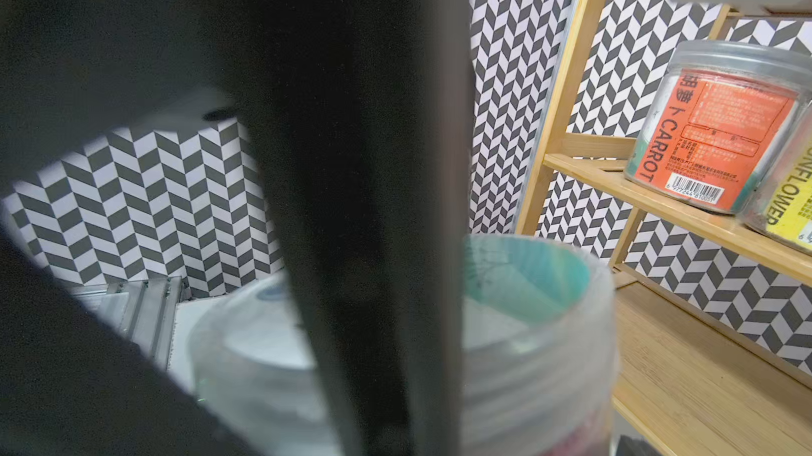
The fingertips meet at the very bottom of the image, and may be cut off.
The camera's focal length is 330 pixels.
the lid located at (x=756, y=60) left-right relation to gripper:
right
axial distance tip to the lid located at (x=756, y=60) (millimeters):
147
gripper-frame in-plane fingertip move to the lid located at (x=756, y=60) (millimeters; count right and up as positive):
171, 99
